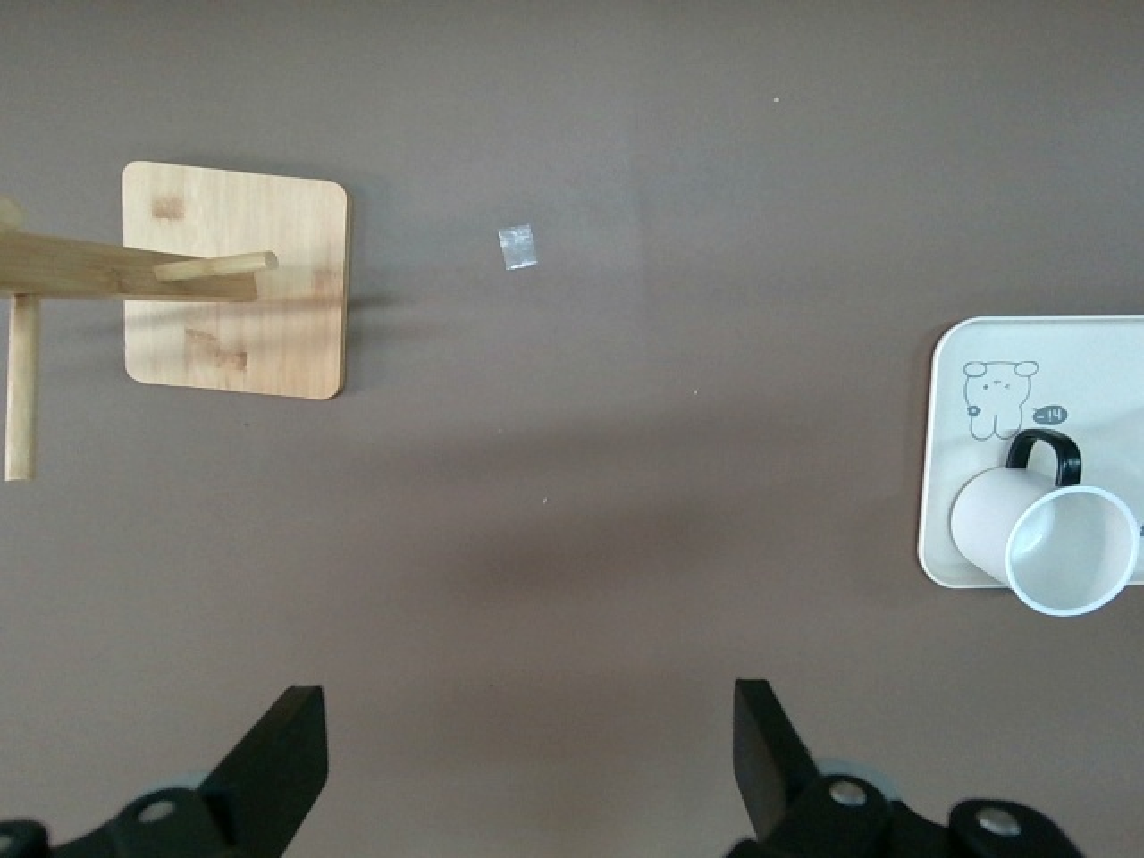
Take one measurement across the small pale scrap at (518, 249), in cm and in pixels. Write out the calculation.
Physical span ≈ 3.1 cm
Opposite edges: (513, 226), (522, 268)
Span in pixels = sqrt((522 - 513)^2 + (268 - 226)^2) = 43 px
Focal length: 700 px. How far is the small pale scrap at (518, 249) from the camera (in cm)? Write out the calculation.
Distance = focal length * physical span / span in pixels = 700 * 3.1 / 43 = 50.5 cm
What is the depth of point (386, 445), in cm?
54.1
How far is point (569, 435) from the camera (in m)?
0.543
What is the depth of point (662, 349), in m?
0.532
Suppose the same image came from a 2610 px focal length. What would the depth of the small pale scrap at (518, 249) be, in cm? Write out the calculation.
Distance = focal length * physical span / span in pixels = 2610 * 3.1 / 43 = 188.2 cm
